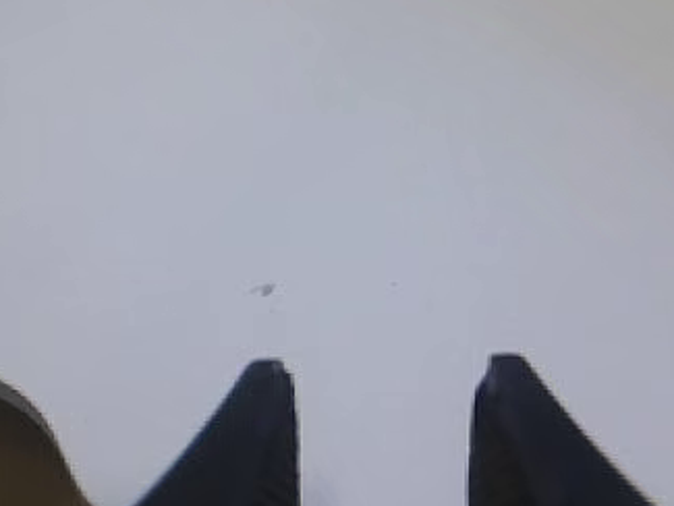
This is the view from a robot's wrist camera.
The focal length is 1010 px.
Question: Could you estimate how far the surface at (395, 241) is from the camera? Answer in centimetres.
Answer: Somewhere near 39.5 centimetres.

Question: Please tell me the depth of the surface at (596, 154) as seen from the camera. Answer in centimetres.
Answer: Its depth is about 42.7 centimetres.

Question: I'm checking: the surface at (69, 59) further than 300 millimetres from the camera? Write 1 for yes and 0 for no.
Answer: 1

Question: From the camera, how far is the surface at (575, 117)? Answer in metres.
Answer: The depth is 0.437 metres.

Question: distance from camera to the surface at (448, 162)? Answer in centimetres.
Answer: Its depth is about 41.8 centimetres.

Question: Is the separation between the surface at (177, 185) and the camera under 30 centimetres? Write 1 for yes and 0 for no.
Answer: 0

